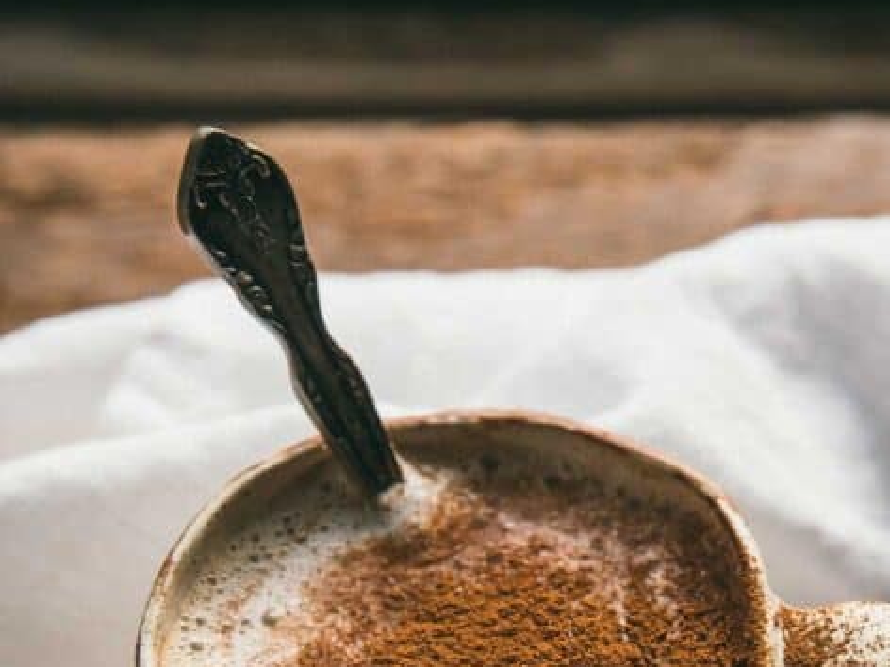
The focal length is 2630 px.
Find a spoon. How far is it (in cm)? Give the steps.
Position in the image: (280, 292)
Edges: (200, 130), (385, 488)
Span in the image = sqrt((385 - 200)^2 + (488 - 130)^2) = 403 px
Real span: about 6.3 cm
Depth = focal length * real span / span in the image = 2630 * 6.3 / 403 = 41.1 cm
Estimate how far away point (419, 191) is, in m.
0.599
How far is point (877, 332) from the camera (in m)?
0.510
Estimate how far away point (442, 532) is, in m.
0.432
